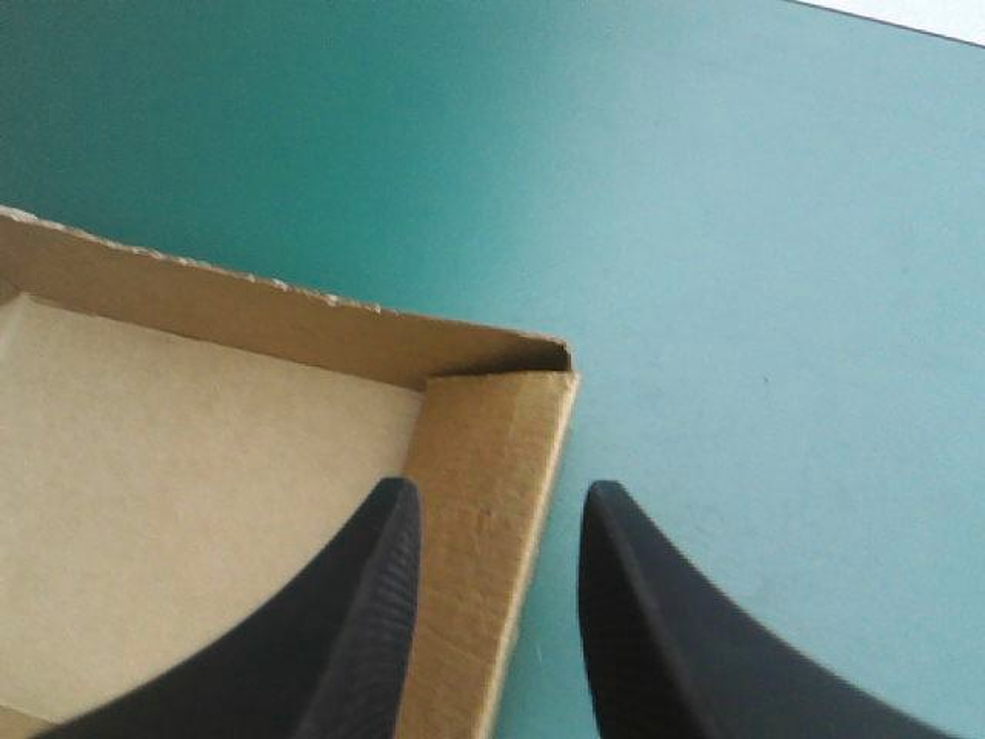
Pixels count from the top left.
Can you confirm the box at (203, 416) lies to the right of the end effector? No.
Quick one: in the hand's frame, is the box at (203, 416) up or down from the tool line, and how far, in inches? Down: 3.5 in.
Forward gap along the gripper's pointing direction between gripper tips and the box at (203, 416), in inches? 8.4 in.
